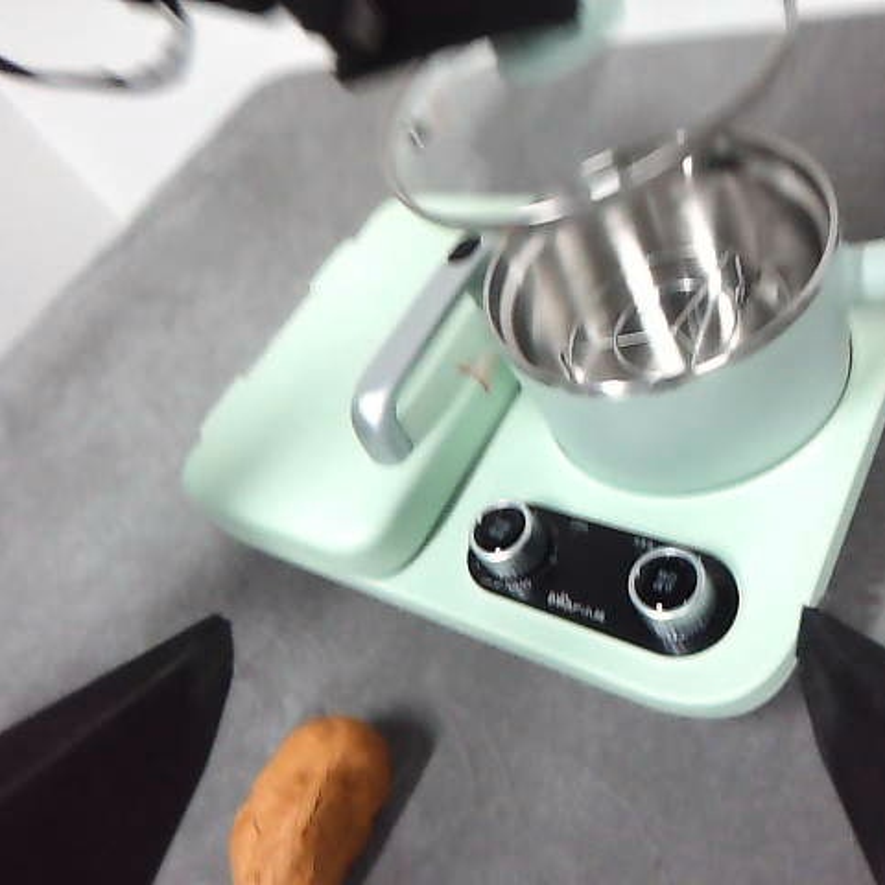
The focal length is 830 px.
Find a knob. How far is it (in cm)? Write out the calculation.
Position in the image: (509, 542)
Opposite edges: (484, 510), (533, 570)
Apparent size = √((533 − 484)² + (570 − 510)²) = 77 px
Real size ≈ 3.7 cm
Distance from the camera = focal length × real size ÷ apparent size = 830 × 3.7 ÷ 77 = 39.9 cm
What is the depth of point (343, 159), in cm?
82.3
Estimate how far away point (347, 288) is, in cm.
53.2
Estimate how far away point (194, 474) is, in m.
0.479
